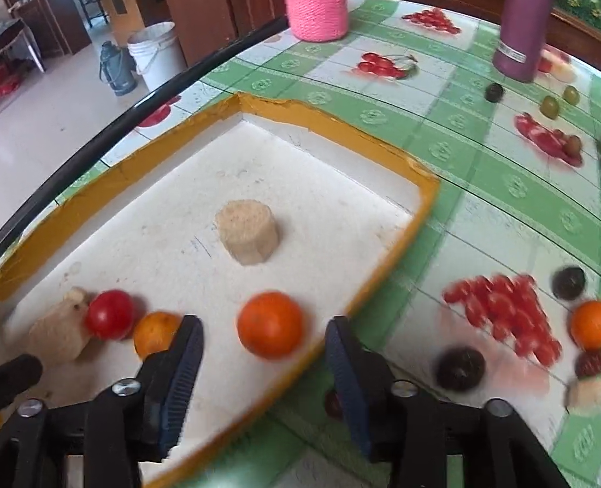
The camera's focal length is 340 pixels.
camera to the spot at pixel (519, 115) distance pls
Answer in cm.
Maybe 27.9 cm.
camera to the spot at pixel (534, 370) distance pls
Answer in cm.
Maybe 15.6 cm.
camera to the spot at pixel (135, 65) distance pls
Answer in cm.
Maybe 168.6 cm.
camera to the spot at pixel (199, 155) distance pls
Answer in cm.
Maybe 26.0 cm.
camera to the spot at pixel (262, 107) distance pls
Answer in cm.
Maybe 25.1 cm.
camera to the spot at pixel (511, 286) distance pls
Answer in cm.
Maybe 18.5 cm.
